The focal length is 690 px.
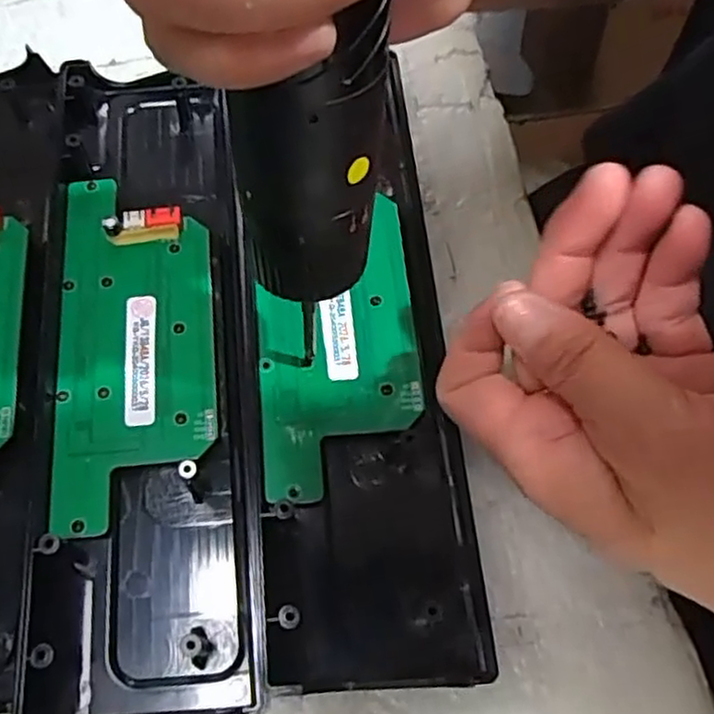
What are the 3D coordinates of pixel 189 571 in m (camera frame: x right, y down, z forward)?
(-0.053, 0.068, 0.213)

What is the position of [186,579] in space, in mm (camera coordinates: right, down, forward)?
(-54, 70, 212)

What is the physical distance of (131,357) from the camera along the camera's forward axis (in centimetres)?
23.3

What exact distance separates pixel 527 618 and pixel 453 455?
54 millimetres

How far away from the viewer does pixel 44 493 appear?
0.693 feet

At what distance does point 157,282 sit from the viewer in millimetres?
246

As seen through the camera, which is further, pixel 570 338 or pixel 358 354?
pixel 358 354

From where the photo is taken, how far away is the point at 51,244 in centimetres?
24.9

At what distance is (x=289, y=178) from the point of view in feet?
0.509

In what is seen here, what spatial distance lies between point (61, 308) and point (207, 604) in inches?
4.59

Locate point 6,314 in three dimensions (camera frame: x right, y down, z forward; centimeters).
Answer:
(-12.6, -1.5, 23.6)

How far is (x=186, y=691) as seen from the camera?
19.6 centimetres

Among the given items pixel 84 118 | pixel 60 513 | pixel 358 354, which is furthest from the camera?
pixel 84 118

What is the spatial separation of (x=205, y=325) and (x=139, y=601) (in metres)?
0.095

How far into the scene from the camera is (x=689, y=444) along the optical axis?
16.7 centimetres

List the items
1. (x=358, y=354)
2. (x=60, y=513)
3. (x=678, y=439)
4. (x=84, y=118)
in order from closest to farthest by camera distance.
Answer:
(x=678, y=439) → (x=60, y=513) → (x=358, y=354) → (x=84, y=118)

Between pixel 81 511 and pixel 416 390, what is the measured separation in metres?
0.116

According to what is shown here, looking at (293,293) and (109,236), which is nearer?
(293,293)

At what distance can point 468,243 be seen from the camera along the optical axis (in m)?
0.271

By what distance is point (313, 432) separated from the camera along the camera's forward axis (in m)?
0.227

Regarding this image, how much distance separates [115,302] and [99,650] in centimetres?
11.7

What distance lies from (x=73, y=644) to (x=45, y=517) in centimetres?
3.9

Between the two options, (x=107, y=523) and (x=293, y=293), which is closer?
(x=293, y=293)
